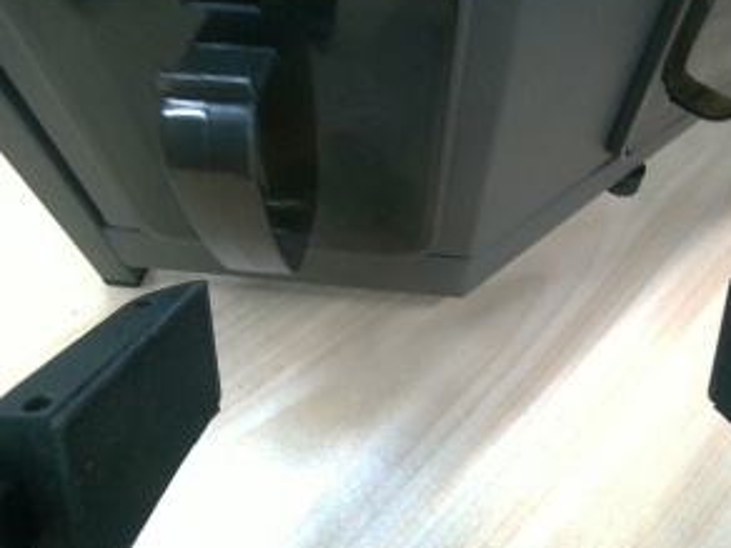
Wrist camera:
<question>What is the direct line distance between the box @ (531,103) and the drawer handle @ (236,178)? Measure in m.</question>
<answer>0.063 m.</answer>
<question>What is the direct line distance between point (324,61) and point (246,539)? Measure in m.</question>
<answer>0.115 m.</answer>
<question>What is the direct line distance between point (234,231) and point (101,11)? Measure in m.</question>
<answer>0.045 m.</answer>
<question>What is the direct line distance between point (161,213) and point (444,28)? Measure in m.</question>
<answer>0.090 m.</answer>
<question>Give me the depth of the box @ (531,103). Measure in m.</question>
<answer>0.112 m.</answer>
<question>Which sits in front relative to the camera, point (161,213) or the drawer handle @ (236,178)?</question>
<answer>The drawer handle @ (236,178).</answer>
